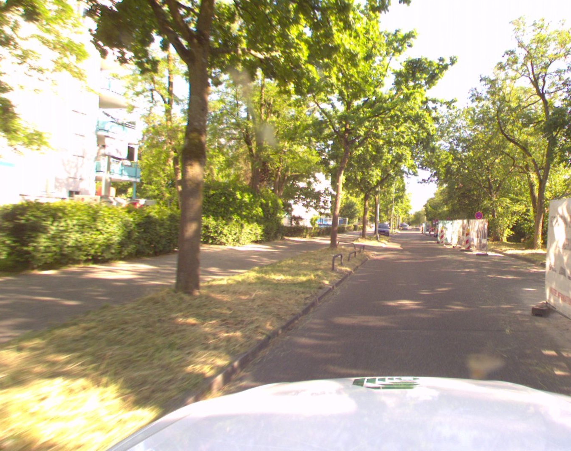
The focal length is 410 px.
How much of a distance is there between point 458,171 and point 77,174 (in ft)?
95.0

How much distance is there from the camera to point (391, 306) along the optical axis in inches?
290

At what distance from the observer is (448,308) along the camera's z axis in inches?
276

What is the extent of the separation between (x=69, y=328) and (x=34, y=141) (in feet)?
37.7

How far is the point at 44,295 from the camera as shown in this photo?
26.1 feet

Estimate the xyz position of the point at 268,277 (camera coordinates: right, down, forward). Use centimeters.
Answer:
(-31, 124, 1024)

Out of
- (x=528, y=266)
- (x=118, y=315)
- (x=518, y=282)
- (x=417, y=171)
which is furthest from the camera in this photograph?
(x=417, y=171)

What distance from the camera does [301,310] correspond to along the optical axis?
6961mm

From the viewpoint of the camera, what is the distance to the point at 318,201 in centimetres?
3694

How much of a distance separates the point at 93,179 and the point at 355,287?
25.7 metres

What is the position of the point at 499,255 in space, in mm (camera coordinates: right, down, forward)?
(11637, 1634, 20418)

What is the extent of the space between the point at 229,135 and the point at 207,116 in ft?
53.4

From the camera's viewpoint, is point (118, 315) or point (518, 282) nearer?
point (118, 315)

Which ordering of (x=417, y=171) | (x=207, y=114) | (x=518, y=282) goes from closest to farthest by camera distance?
(x=207, y=114)
(x=518, y=282)
(x=417, y=171)

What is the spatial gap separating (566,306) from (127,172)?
32.0m

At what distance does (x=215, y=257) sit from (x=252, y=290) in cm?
769

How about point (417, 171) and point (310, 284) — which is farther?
point (417, 171)

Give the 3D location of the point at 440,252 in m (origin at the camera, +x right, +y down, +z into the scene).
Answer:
(8.59, 1.50, 21.36)

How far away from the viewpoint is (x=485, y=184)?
126 ft

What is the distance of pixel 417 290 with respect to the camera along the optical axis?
9.12m

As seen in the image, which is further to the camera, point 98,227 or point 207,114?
point 98,227

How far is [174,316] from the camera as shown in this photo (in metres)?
5.94

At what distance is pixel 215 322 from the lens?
5.75m
